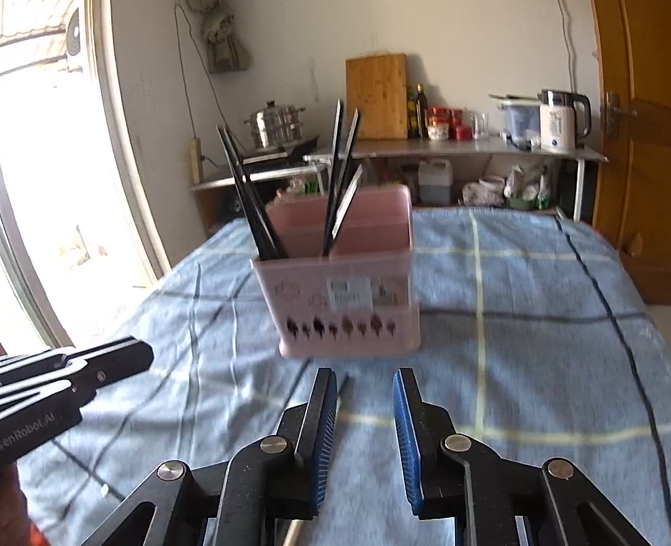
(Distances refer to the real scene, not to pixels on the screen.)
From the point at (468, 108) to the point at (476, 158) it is 0.25 m.
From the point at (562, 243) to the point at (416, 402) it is 0.49 m.
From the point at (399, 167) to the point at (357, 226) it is 1.39 m.
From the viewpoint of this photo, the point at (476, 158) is 1.51 m away.
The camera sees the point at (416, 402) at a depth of 0.10 m.
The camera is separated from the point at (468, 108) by 1.41 m.
